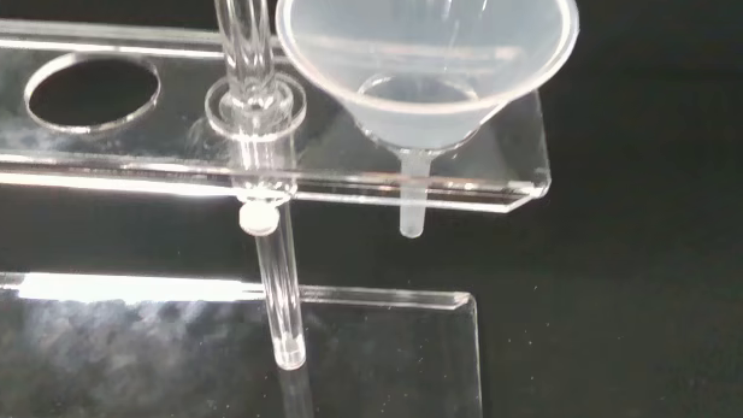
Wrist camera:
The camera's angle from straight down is 43 deg.
